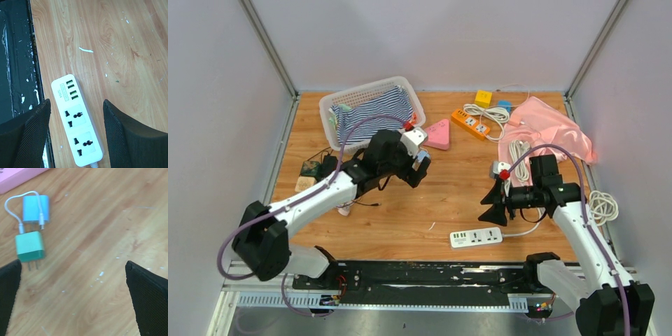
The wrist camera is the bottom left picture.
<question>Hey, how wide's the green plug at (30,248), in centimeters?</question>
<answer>4.2 cm</answer>
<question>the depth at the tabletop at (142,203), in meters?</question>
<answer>0.304 m</answer>
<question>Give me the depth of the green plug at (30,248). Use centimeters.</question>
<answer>27.4 cm</answer>
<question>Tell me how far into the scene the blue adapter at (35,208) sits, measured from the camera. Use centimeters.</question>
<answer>28.1 cm</answer>
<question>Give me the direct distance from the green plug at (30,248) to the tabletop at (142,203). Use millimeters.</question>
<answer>205 mm</answer>
